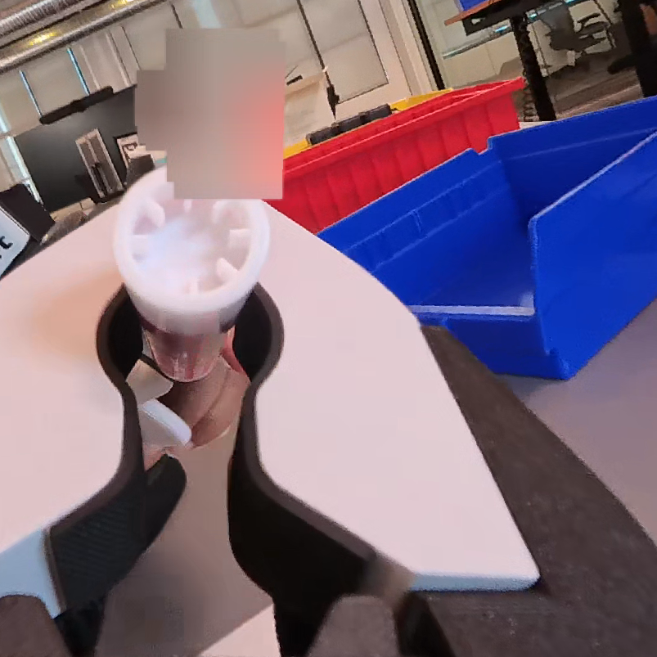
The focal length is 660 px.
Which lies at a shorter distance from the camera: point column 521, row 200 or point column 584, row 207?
Point column 584, row 207
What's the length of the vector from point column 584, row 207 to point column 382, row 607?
15.3 inches
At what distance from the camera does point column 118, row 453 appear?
2.9 inches
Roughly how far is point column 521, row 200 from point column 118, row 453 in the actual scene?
26.8 inches
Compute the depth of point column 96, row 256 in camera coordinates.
4.1 inches
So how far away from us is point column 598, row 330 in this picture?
17.4 inches
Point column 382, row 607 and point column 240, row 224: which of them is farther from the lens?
Point column 240, row 224
